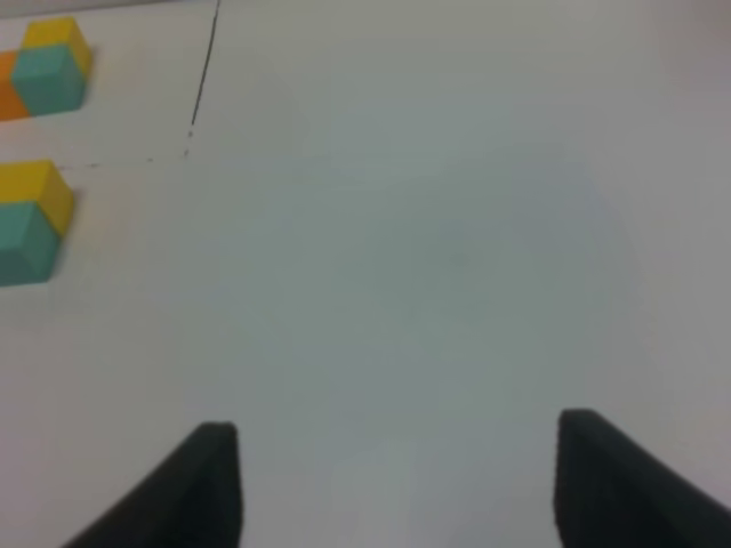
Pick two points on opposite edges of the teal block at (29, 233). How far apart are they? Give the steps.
Real size ≈ 5.0 cm
Edge pixels: (29, 201), (29, 282)
Size in the image = 282 - 201 = 81 px
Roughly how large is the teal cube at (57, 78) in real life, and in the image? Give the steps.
Real size ≈ 5.1 cm
Edge pixels: (13, 84), (81, 75)
Size in the image = √((81 - 13)² + (84 - 75)²) = 69 px
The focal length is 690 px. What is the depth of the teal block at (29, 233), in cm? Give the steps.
Depth = focal length · real size / size in the image = 690 · 5.0 / 81 = 42.6 cm
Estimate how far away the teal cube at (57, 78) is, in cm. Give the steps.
Depth = focal length · real size / size in the image = 690 · 5.1 / 69 = 51.0 cm
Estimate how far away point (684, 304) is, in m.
0.402
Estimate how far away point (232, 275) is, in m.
0.433
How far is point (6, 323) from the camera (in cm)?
41.7
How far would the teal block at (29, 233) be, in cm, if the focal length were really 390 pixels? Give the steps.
Depth = focal length · real size / size in the image = 390 · 5.0 / 81 = 24.1 cm
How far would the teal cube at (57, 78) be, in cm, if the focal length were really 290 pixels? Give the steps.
Depth = focal length · real size / size in the image = 290 · 5.1 / 69 = 21.4 cm
